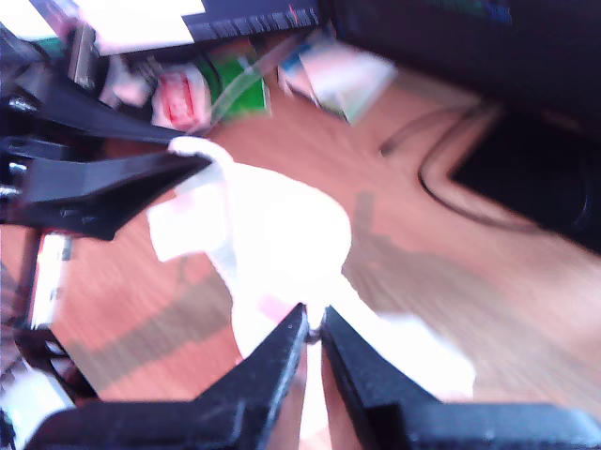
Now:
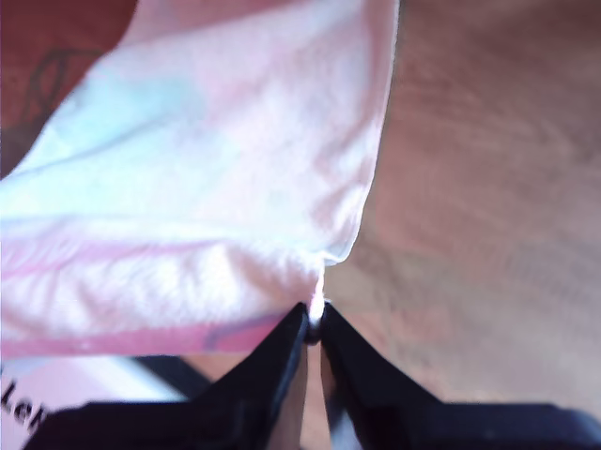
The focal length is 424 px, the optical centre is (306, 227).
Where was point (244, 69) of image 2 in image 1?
hidden
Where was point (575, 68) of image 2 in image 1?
out of view
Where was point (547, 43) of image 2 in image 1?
out of view
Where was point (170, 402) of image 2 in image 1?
on the gripper
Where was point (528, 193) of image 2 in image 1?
out of view
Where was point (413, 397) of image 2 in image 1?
on the gripper
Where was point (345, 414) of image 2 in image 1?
on the gripper
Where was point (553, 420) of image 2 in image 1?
on the gripper
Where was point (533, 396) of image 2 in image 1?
out of view
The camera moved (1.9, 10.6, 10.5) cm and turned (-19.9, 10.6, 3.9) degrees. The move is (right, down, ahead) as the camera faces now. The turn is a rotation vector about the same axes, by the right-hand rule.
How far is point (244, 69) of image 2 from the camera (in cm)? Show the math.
Same point in image 1: hidden, so can't triangulate
Estimated depth ≈ 33.9 cm
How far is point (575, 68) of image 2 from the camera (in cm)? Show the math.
Same point in image 1: out of view, so can't triangulate
Estimated depth ≈ 31.6 cm
